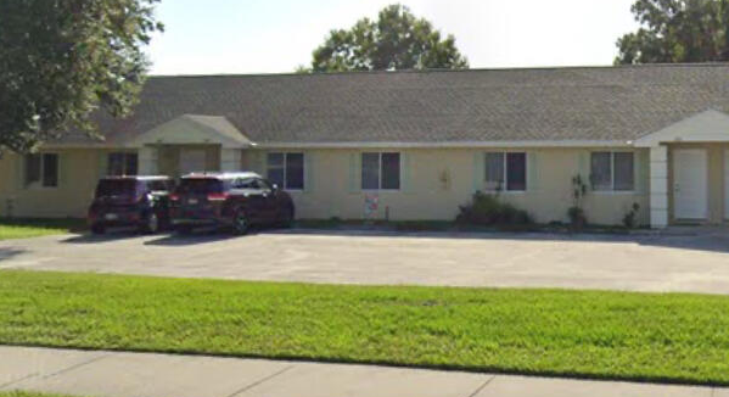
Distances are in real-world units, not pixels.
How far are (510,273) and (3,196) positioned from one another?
2421 centimetres

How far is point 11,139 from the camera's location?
27.7 metres

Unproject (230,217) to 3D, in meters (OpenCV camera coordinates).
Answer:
(-3.48, 0.47, 26.70)

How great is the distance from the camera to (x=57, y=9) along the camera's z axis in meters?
24.6

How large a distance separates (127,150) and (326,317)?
23198 millimetres

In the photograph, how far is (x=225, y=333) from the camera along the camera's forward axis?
449 inches

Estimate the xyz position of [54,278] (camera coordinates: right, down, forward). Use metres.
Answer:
(-4.73, 1.20, 15.97)

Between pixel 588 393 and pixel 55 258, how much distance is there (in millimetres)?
14090

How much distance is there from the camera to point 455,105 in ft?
104

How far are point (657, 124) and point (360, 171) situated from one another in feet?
30.5

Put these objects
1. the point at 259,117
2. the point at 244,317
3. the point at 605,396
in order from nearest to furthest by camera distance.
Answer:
the point at 605,396, the point at 244,317, the point at 259,117

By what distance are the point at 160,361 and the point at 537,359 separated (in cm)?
385

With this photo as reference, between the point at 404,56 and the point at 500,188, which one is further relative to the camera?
the point at 404,56

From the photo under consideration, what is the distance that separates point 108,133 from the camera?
34122mm

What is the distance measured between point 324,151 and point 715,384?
76.8ft

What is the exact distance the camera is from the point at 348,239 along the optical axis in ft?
80.7

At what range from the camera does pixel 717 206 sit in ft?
89.2

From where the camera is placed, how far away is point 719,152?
27.2 metres

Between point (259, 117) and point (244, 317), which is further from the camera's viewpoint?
point (259, 117)

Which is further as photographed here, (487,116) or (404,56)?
(404,56)

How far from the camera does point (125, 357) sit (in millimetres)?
10749

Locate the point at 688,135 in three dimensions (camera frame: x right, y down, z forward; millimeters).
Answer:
(8726, -1674, 25807)

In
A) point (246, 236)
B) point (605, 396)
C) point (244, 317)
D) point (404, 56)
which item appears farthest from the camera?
point (404, 56)
